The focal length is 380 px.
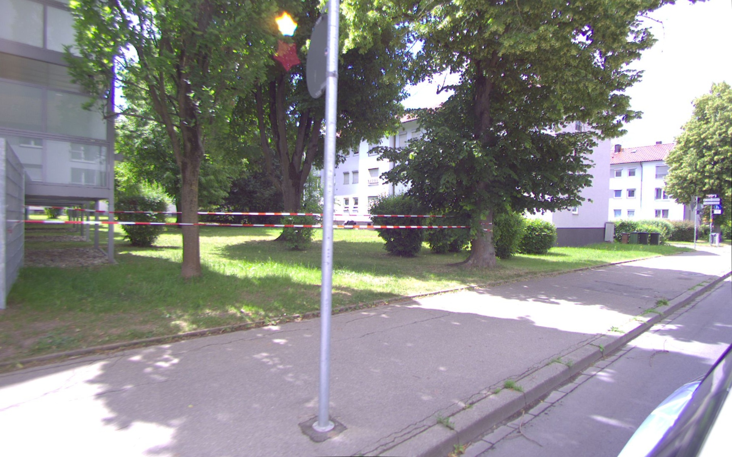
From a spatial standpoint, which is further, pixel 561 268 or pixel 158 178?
pixel 158 178

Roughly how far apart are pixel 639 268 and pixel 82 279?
1500cm

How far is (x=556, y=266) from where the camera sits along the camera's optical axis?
1168 centimetres

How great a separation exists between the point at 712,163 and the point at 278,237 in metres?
44.1

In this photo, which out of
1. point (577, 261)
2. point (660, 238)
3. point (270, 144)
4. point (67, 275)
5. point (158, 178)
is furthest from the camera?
point (660, 238)

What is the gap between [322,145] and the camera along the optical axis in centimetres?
1726

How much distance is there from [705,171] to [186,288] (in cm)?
4998

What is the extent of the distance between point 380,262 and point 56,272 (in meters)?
7.29

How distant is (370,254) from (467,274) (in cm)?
506

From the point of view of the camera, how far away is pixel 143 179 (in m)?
13.3

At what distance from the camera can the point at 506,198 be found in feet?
35.3

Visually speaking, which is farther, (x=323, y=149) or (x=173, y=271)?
(x=323, y=149)

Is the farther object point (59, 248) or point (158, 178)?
point (158, 178)

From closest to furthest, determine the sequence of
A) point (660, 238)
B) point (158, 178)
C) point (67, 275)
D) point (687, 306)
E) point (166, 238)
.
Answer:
point (67, 275), point (687, 306), point (166, 238), point (158, 178), point (660, 238)

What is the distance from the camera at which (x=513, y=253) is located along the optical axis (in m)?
15.3

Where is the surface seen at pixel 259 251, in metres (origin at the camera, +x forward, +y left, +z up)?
(13.17, 3.52, -0.91)

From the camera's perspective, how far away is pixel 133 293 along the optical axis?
18.0ft

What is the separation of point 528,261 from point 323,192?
23749mm

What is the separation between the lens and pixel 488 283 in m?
8.28

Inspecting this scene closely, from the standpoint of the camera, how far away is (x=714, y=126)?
39.6m

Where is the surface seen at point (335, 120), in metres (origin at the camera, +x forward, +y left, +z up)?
(2.61, 0.18, 0.69)

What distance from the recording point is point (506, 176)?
1051cm

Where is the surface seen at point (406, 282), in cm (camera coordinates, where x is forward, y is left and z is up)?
(765, -91, -113)
